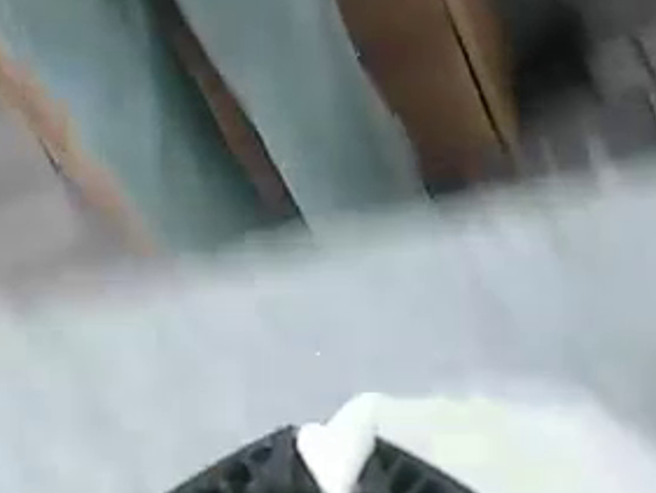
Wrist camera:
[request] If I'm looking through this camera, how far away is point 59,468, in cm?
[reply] From the viewpoint of this photo, point 59,468 is 38.0 cm away.
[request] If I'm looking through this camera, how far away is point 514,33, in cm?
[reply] From the viewpoint of this photo, point 514,33 is 132.0 cm away.
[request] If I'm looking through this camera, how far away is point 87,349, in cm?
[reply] From the viewpoint of this photo, point 87,349 is 40.2 cm away.
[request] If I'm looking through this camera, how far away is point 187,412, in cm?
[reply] From the viewpoint of this photo, point 187,412 is 36.9 cm away.
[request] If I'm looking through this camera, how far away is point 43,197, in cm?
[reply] From the viewpoint of this photo, point 43,197 is 152.7 cm away.
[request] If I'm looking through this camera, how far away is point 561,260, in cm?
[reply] From the viewpoint of this photo, point 561,260 is 33.9 cm away.
